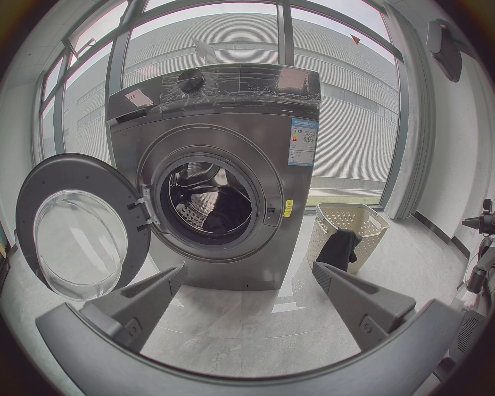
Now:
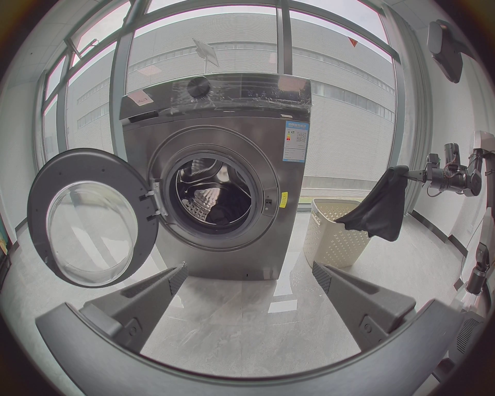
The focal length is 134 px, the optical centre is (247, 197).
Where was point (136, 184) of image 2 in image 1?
[123, 192]
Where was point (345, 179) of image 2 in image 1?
[347, 180]
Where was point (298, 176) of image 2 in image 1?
[305, 181]
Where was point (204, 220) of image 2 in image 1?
[201, 227]
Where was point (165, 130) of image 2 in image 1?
[154, 130]
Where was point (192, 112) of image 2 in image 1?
[184, 109]
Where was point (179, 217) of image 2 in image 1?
[172, 226]
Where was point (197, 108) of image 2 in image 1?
[189, 104]
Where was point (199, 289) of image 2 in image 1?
[197, 300]
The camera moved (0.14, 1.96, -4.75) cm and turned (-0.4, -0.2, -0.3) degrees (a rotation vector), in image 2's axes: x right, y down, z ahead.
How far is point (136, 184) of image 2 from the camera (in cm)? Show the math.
Match in image 1: (123, 192)
Lens distortion: too large to triangulate
Estimated depth ≈ 33.5 cm
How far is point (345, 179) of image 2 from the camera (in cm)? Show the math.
Match in image 1: (347, 180)
Lens distortion: too large to triangulate
Estimated depth ≈ 122.8 cm
